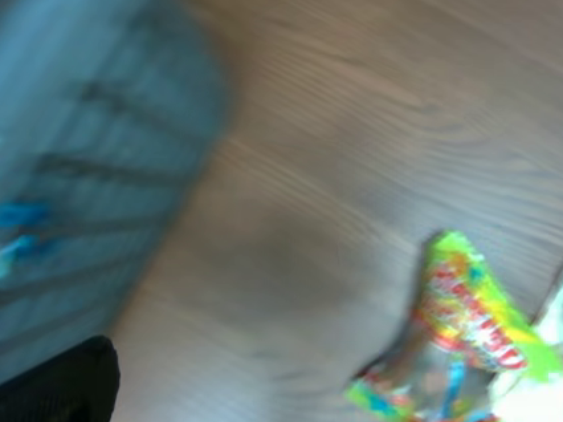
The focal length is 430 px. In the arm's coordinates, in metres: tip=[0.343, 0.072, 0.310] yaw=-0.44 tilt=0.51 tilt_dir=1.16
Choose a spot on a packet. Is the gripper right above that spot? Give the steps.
Packet: pixel (470, 340)
Where the gripper would land: (341, 262)
Gap right in the picture ≈ 0.107 m
Gap up in the picture ≈ -0.059 m
Picture right, in the arm's axes = (cos(yaw), sin(yaw)) = (cos(-0.44), sin(-0.44)) = (0.905, -0.426)
Picture up, in the arm's axes = (-sin(yaw), cos(yaw)) = (0.426, 0.905)
Move = gap right · picture right + gap up · picture up = 0.107 · (0.905, -0.426) + (-0.059) · (0.426, 0.905) = (0.072, -0.099) m
New position = tip + move = (0.343, 0.072) + (0.072, -0.099) = (0.415, -0.027) m
Length of the move = √(0.072² + (-0.099)²) = 0.122 m
Lined up (within 0.02 m)? 0.122 ≥ 0.02, so no
